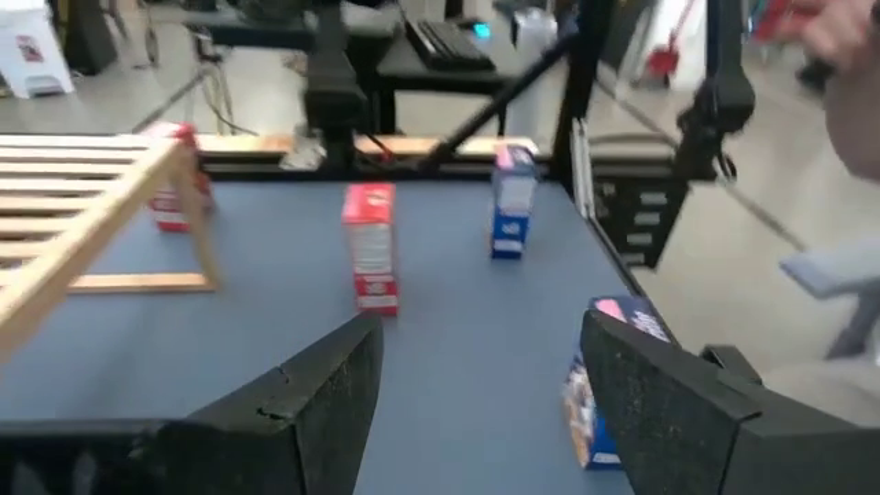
Suppose the lens faces south horizontally: is the rack @ (77, 180) more to the west or east of the image centre?
East
Stitching this image onto the right end of a panorama, would the rack @ (77, 180) sit nearer the stitch line than the far edge?
Yes
